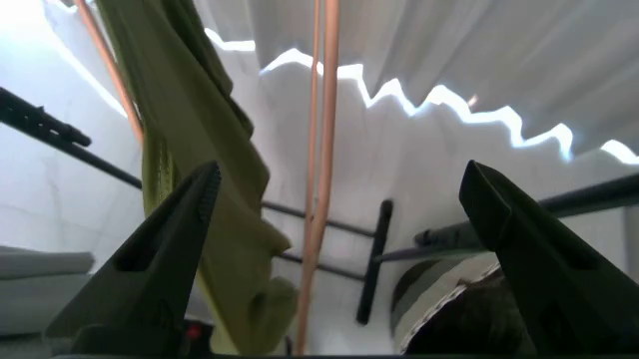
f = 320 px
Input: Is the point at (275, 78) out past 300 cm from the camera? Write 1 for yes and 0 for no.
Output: 0
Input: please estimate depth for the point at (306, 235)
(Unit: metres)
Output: About 1.085 m.
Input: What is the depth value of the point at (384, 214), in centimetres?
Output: About 111.5 cm.
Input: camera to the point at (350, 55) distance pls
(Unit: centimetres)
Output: About 114.8 cm.
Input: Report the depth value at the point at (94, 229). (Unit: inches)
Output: About 42.1 in.
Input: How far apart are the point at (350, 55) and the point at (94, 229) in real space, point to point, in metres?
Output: About 1.069 m.
